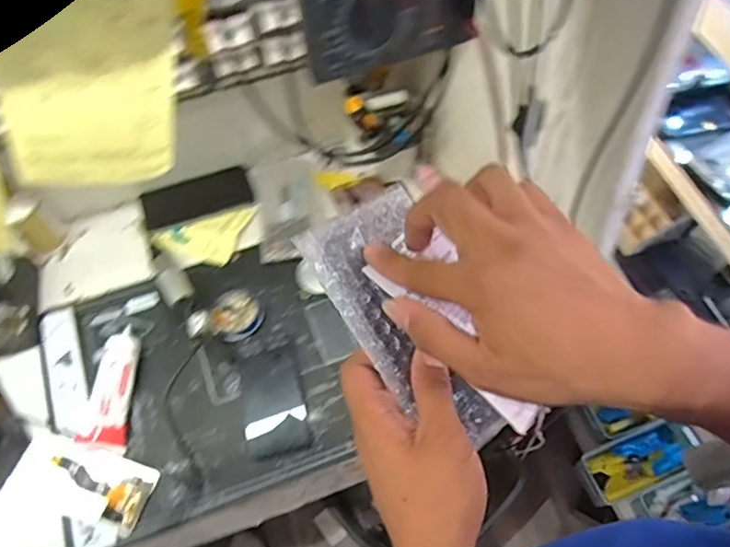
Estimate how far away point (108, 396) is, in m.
0.651
